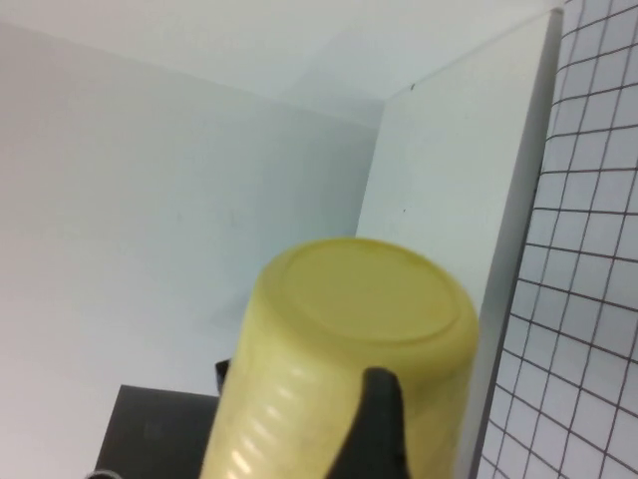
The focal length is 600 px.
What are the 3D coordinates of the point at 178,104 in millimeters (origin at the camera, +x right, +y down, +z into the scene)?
(-297, -321, 1356)

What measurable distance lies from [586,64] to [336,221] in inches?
33.87

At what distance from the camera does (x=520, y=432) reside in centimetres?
63.2

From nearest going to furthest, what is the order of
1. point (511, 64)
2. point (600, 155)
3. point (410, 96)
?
point (600, 155) → point (511, 64) → point (410, 96)

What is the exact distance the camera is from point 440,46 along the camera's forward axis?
1.00 meters

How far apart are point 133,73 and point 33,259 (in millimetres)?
454

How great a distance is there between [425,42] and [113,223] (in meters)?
0.76

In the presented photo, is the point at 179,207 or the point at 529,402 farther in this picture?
the point at 179,207

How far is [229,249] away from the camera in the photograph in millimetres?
1404

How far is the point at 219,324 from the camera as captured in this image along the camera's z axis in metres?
1.40

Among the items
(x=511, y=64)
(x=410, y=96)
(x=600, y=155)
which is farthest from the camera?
(x=410, y=96)

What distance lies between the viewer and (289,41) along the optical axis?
3.603 feet

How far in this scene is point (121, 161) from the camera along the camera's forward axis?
52.05 inches

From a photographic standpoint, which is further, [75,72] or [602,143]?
[75,72]

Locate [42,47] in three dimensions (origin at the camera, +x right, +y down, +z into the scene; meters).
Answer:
(-0.561, -0.417, 1.266)

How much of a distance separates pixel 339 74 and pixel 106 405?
34.19 inches

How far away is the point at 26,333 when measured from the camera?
4.190 ft

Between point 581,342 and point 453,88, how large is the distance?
0.58 m

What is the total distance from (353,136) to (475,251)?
29.21 inches

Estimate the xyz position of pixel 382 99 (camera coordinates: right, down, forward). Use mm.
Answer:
(154, -322, 1312)

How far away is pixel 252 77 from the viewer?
4.334ft

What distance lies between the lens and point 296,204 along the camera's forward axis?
4.760 feet
